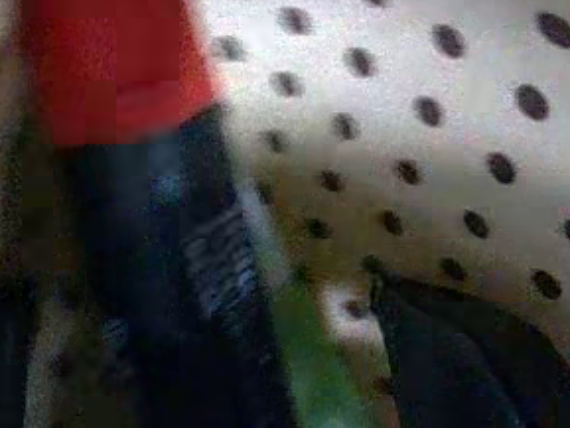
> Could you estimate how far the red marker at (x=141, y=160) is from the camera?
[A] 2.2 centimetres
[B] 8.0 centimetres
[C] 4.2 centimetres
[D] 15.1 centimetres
[B] 8.0 centimetres
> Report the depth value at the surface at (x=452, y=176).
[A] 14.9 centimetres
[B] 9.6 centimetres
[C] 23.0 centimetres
[B] 9.6 centimetres
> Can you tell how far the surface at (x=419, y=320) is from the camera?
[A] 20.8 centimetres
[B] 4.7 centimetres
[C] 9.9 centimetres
[C] 9.9 centimetres
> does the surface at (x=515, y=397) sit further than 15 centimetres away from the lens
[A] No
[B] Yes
[A] No
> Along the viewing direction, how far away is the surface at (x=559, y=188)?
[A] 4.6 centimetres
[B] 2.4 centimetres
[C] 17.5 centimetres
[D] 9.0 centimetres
[D] 9.0 centimetres
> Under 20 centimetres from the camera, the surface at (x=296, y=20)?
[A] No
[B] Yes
[B] Yes
